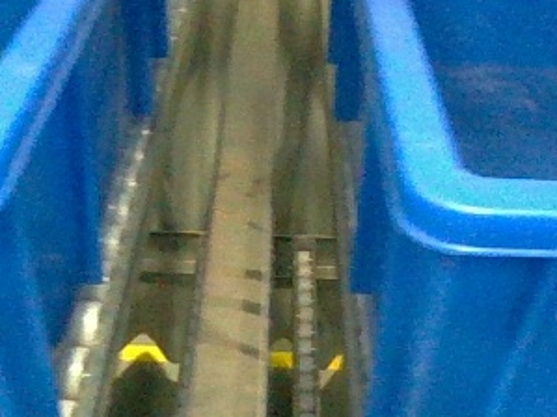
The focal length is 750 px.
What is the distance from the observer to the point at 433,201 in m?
0.203

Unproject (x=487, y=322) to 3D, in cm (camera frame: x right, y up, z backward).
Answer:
(6.6, -3.7, -23.6)

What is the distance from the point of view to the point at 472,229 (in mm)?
203

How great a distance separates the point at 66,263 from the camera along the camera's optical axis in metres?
0.347

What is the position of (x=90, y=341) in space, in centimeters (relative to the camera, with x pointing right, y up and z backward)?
(-9.0, -6.4, -34.9)

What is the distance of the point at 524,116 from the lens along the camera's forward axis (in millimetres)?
598

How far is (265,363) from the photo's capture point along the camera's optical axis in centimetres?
35.1

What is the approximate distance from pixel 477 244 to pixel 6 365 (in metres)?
0.170

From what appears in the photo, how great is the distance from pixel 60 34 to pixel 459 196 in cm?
17.0

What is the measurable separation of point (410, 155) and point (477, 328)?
60 mm

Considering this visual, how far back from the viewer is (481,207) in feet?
0.659

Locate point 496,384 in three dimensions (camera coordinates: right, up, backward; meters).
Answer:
(0.073, -0.059, -0.247)

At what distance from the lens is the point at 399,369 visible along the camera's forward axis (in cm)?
26.7

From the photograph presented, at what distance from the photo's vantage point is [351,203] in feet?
1.345

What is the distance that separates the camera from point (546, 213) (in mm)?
201

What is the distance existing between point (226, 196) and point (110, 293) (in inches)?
4.59
